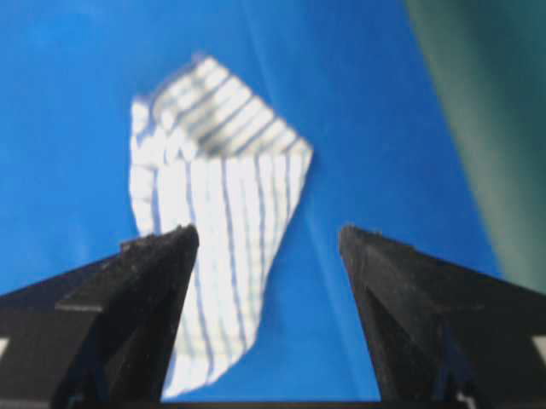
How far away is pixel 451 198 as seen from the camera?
47.8 cm

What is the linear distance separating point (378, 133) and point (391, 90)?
4.4 centimetres

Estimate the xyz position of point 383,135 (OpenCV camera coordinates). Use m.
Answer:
(0.099, -0.067, 0.482)

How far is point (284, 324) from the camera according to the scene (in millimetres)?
433

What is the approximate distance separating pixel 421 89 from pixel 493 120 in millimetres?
68

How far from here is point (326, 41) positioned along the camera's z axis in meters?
0.49

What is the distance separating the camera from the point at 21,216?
41.9cm

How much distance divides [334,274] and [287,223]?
5.6 centimetres

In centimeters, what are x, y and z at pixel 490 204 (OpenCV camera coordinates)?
(19.1, -0.7, 47.8)

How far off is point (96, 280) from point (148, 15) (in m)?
0.42

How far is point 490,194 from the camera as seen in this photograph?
47.9 cm

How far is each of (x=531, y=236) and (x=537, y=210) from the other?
22 mm

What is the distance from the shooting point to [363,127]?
48.1 cm

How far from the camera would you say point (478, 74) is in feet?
1.57

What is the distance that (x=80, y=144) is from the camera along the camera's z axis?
0.44 metres

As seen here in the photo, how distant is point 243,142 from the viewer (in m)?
0.46

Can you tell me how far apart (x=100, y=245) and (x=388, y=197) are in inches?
9.36

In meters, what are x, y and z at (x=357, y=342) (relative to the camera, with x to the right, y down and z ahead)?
(0.069, 0.102, 0.437)
